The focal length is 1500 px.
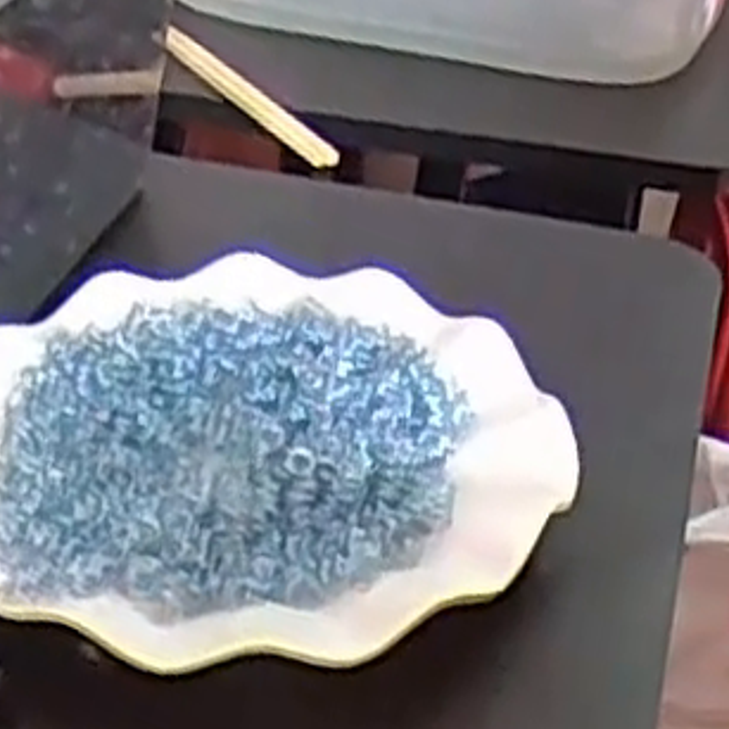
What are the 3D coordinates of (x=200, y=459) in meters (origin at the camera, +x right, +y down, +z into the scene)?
(-0.049, 0.029, 0.460)

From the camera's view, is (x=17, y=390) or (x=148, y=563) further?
(x=17, y=390)

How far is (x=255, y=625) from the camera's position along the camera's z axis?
0.39m

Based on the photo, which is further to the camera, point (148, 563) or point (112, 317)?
point (112, 317)

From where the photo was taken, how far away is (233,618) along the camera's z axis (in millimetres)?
399

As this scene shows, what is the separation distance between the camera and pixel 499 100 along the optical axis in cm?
77.7

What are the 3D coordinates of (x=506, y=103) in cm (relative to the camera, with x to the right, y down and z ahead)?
(7.4, -13.6, 77.5)

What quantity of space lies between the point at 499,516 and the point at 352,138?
0.32 m

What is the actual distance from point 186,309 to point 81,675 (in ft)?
0.49

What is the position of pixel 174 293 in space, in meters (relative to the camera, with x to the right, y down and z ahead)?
(-0.064, -0.024, 0.512)

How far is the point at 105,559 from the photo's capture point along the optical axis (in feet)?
1.33

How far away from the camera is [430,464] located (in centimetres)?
45.3

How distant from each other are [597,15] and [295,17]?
6.11 inches

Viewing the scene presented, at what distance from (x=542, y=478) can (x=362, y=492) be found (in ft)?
0.17

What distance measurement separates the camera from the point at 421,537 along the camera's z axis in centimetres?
42.9

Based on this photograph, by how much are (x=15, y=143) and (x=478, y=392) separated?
0.555 ft

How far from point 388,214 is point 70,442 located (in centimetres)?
22.2

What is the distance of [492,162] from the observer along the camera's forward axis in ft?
2.32

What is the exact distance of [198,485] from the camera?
0.44 metres

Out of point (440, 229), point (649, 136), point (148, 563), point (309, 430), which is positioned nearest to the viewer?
point (148, 563)

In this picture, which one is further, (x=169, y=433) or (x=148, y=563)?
(x=169, y=433)

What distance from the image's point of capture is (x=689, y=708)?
1144mm

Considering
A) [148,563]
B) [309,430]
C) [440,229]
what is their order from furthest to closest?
[440,229] → [309,430] → [148,563]
